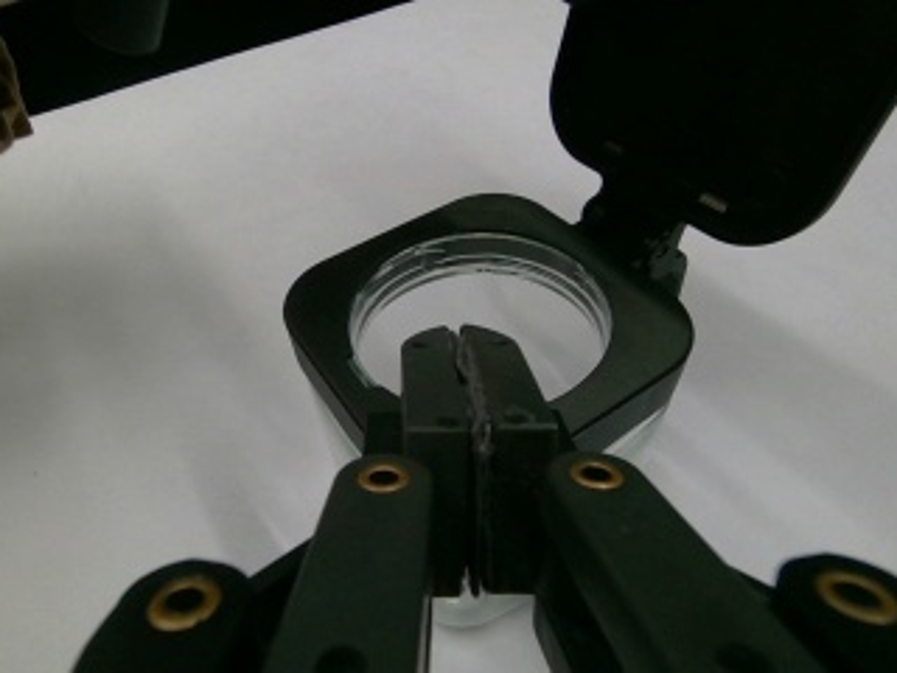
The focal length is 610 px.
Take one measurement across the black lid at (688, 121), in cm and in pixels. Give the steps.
Actual span ≈ 7.1 cm
Edges: (556, 121), (881, 121)
Span in pixels = 881 - 556 = 325 px
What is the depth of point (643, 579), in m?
0.053
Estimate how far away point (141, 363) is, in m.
0.246
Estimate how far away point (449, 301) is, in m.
0.164
